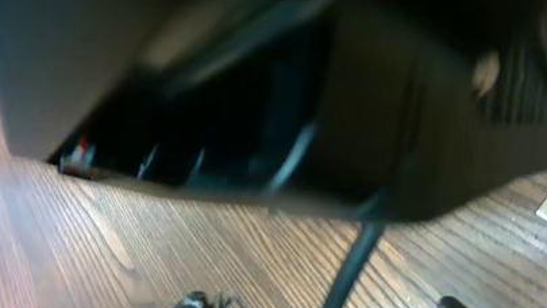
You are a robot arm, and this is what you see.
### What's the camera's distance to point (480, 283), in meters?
0.210

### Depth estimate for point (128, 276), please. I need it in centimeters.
38.4

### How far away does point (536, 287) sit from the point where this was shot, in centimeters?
19.4

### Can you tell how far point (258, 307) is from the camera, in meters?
0.294

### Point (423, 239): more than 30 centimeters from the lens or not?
No.

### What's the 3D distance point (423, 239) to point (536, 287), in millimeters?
60

